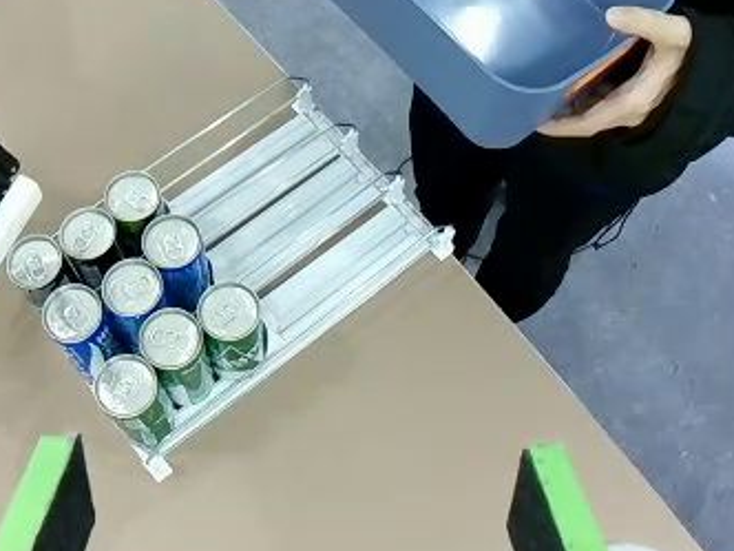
Question: Which of these is closer to the viewer: the cans located at (138, 297) or the dispenser located at (301, 186)?
Answer: The cans

Question: Tell me the distance from the viewpoint to the spot at pixel (571, 111). (in cm)
Answer: 59.6 centimeters

Question: which one is more distant the spot at pixel (412, 16) or the spot at pixel (365, 313)
Answer: The spot at pixel (365, 313)

